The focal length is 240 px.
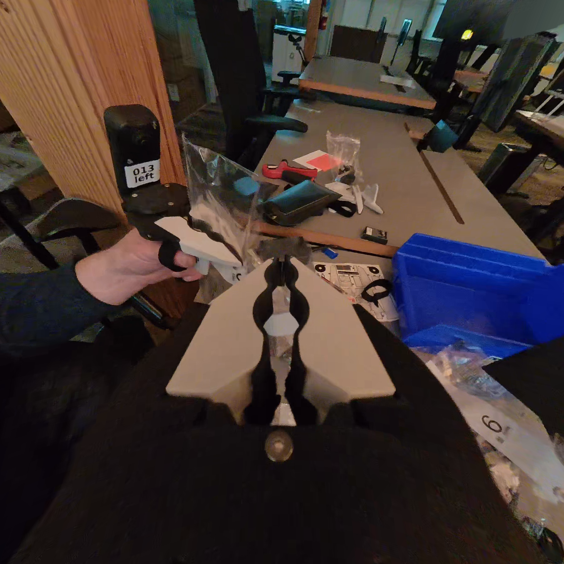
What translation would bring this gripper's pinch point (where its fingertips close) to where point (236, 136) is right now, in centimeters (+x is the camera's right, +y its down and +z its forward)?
(-19.5, -60.2, 85.3)

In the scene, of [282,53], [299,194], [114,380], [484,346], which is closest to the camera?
[484,346]

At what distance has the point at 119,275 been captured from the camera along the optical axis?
306mm

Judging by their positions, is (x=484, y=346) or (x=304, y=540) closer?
(x=304, y=540)

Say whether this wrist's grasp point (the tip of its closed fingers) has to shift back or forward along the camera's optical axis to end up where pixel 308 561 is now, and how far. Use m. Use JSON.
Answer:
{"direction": "back", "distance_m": 0.116}

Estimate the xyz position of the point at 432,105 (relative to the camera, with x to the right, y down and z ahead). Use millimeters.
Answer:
(807, -950, 1270)

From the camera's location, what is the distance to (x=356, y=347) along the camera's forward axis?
0.077 metres

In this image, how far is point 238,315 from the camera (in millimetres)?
89

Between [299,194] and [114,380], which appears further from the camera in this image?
[299,194]

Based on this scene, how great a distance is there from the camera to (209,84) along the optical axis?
11.465 feet

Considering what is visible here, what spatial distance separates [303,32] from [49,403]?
18.066ft

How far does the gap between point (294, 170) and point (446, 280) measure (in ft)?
1.598

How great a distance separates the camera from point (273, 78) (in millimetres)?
4645

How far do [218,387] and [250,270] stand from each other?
16.8cm

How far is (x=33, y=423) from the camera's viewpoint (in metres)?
0.351

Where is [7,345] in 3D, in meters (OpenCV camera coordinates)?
(-0.369, 0.085, 0.317)

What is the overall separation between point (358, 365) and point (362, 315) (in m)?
0.024

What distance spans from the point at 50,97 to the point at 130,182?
22.4 cm

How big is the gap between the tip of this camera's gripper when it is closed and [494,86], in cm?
161.4

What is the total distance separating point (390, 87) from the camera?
4.584 feet

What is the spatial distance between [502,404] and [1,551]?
652 mm

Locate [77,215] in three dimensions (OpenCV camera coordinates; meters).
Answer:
(-0.346, -0.113, 0.401)

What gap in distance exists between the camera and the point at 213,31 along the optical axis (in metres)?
0.844

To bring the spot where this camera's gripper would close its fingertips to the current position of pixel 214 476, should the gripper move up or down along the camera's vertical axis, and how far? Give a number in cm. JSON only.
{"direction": "down", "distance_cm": 5.2}

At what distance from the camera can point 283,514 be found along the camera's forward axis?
41 millimetres

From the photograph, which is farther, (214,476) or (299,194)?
(299,194)

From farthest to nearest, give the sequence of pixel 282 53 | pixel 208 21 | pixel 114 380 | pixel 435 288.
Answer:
pixel 282 53 > pixel 208 21 > pixel 435 288 > pixel 114 380
